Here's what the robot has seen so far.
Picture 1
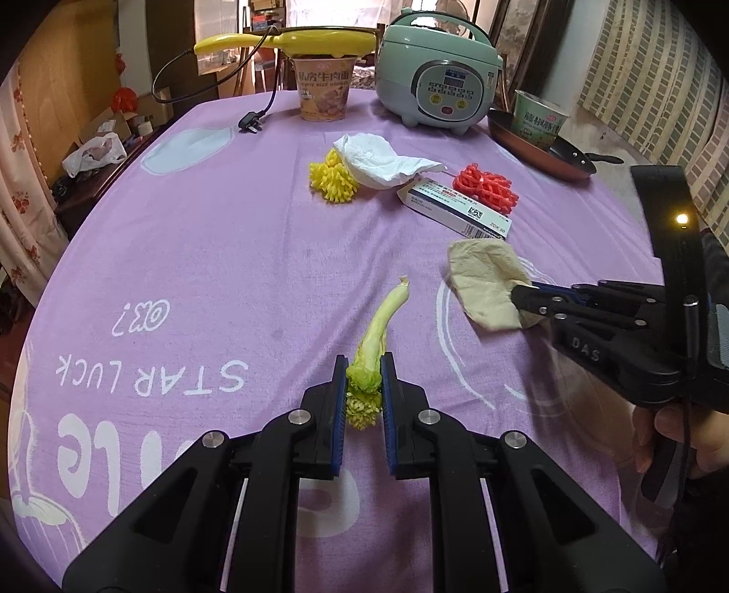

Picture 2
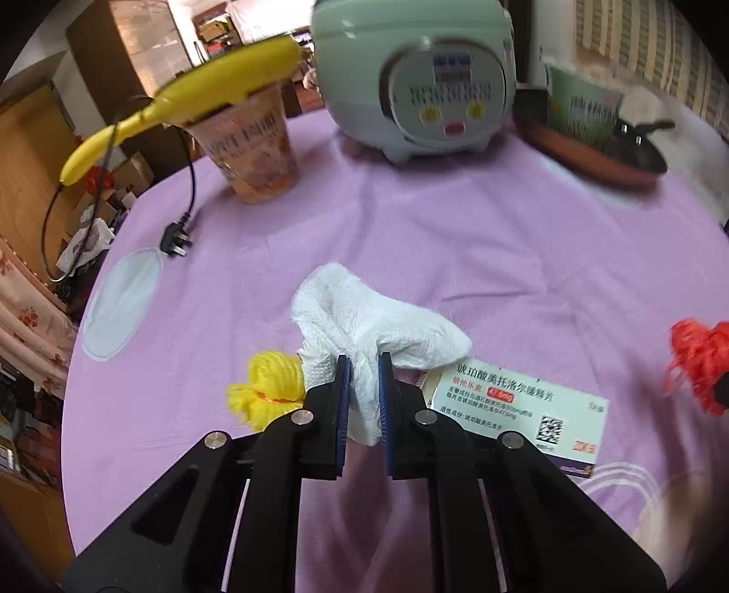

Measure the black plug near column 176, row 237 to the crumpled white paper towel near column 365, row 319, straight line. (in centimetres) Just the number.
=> 25.3
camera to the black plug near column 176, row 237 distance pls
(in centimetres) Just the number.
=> 25.9
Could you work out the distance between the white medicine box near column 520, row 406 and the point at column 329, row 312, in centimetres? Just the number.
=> 10.9
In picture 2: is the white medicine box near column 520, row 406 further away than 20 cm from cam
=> No.
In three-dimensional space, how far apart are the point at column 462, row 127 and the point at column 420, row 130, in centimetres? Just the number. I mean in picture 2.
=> 4.0
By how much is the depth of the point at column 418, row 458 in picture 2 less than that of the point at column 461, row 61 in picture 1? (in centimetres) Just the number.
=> 22.2
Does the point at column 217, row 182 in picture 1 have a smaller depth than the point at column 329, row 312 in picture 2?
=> No.
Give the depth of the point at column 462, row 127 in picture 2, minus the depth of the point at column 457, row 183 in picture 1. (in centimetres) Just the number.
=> -5.0
